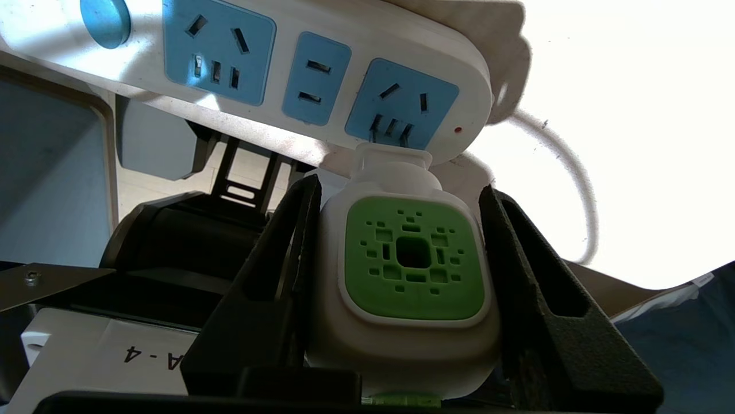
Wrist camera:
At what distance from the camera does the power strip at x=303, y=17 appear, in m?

0.126 m

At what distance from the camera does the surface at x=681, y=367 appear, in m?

0.788 m

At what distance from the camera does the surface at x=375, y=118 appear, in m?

0.154 m

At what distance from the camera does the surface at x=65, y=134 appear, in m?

0.987 m

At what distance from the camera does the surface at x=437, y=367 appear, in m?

0.077 m

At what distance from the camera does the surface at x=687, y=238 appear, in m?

0.237 m

